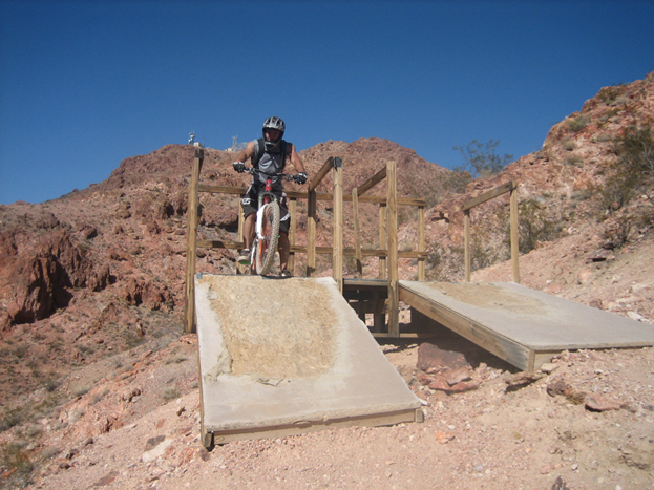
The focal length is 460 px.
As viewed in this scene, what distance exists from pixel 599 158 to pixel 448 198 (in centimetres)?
634

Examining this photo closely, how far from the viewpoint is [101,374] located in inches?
355

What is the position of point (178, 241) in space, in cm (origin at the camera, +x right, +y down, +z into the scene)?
(-791, -17, 2469)

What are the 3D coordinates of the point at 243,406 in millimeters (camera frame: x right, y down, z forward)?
(-538, 1036, 2959)

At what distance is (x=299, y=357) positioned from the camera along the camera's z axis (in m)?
3.62

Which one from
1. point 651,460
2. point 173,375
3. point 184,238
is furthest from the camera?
point 184,238

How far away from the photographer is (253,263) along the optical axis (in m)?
5.21

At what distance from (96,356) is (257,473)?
51.5 ft

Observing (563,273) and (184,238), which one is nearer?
(563,273)

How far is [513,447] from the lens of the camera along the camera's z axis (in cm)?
284

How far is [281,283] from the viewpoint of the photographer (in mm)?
4766

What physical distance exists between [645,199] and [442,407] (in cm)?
909

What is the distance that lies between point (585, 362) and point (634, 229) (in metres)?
6.60

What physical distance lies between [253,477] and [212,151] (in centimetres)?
4342

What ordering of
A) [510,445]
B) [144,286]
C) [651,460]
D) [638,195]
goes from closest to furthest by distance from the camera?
1. [651,460]
2. [510,445]
3. [638,195]
4. [144,286]

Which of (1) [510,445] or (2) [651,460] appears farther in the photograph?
(1) [510,445]

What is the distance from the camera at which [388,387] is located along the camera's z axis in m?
3.36

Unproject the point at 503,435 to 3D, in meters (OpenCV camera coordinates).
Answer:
(1.14, 1.23, 2.98)

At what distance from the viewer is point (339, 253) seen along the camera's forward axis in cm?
525

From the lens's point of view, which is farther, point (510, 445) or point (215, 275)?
point (215, 275)

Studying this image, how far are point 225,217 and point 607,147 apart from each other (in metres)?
19.8

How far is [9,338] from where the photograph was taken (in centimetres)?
1603

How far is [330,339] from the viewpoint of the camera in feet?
12.9
